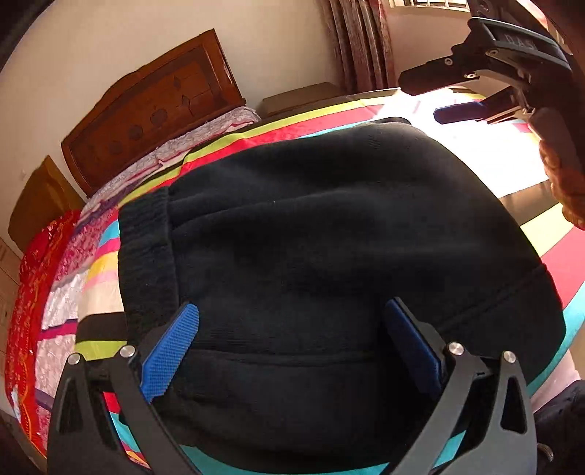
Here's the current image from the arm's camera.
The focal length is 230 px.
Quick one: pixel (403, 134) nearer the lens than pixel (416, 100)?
Yes
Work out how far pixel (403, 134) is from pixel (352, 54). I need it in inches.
Approximately 48.8 inches.
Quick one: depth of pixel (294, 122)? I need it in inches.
I'd estimate 14.6 inches.
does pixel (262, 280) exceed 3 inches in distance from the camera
Yes
